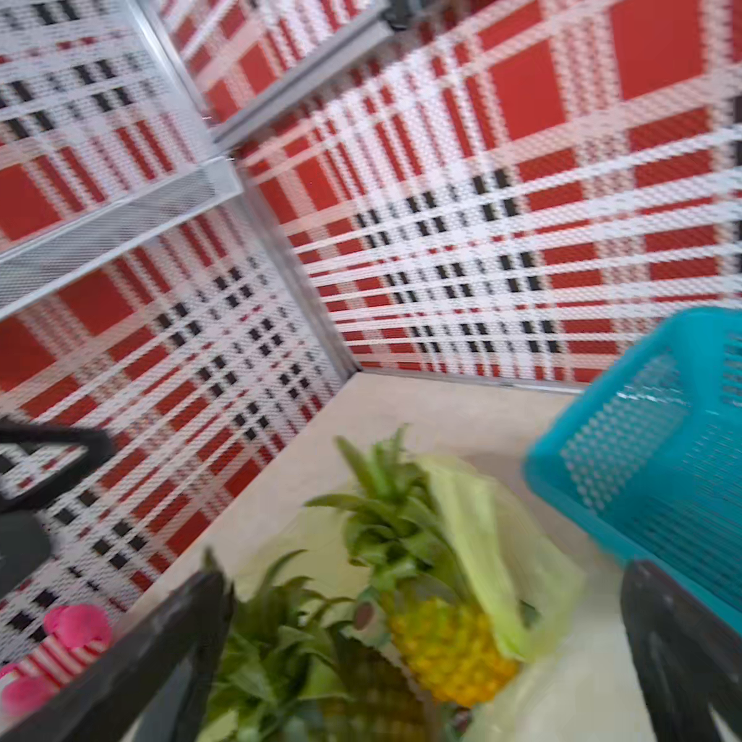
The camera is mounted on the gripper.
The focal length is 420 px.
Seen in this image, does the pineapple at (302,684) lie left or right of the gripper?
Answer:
left
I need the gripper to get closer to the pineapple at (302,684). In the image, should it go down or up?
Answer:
down
